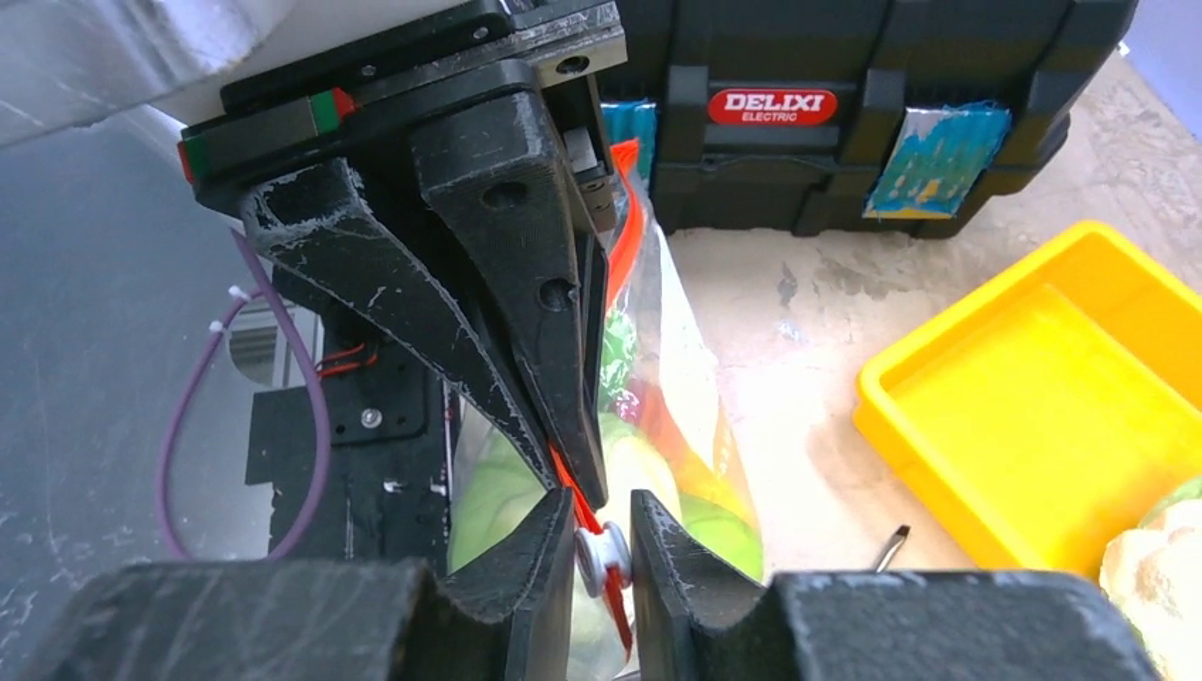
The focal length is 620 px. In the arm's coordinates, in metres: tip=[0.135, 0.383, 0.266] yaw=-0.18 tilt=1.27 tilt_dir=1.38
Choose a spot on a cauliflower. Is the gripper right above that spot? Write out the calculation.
Cauliflower: pixel (1150, 580)
Where the gripper would land: (593, 625)
Offset right in the image: about 0.299 m
Offset up in the image: about 0.012 m
Image right, in the arm's axes = (cos(yaw), sin(yaw)) = (cos(-0.18), sin(-0.18)) = (0.984, -0.179)
Image up, in the arm's axes = (-sin(yaw), cos(yaw)) = (0.179, 0.984)
Move = offset right * image right + offset up * image up = 0.299 * (0.984, -0.179) + 0.012 * (0.179, 0.984) = (0.296, -0.042) m
Target = tip + move = (0.135, 0.383) + (0.296, -0.042) = (0.431, 0.341) m
Length of the move = sqrt(0.296^2 + (-0.042)^2) = 0.299 m
Lined up (within 0.02 m)? 0.299 >= 0.02, so no
